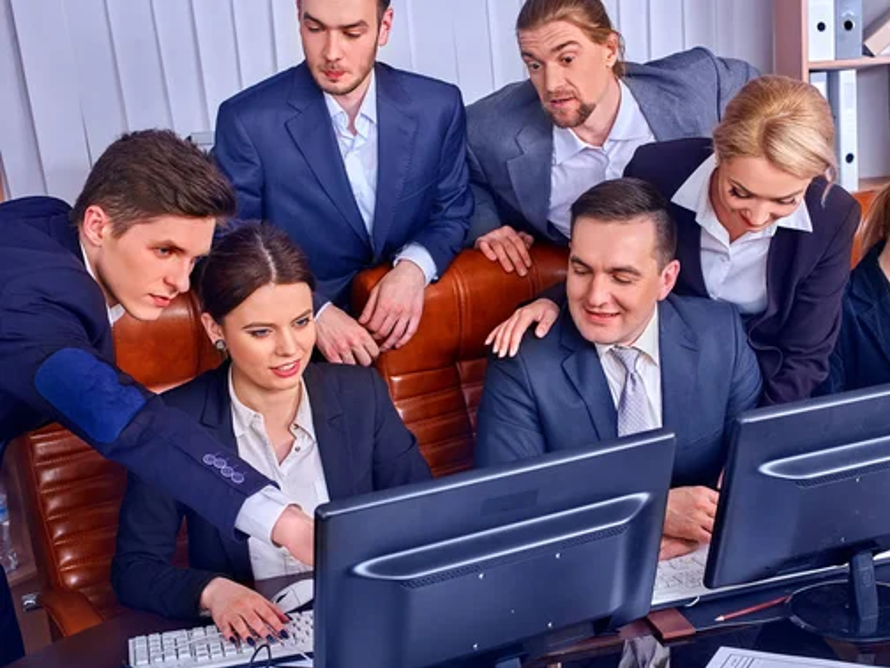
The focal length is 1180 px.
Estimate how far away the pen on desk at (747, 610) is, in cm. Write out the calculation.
Opposite edges: (715, 620), (790, 598)
True span ≈ 11.4 cm
Span in pixels = √((790 − 715)² + (620 − 598)²) = 78 px
Distance = focal length × true span / span in pixels = 1180 × 11.4 / 78 = 172.5 cm
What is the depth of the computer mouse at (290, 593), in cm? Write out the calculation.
Opposite edges: (272, 601), (313, 580)
True span ≈ 7.0 cm
Span in pixels = √((313 − 272)² + (601 − 580)²) = 46 px
Distance = focal length × true span / span in pixels = 1180 × 7.0 / 46 = 179.6 cm
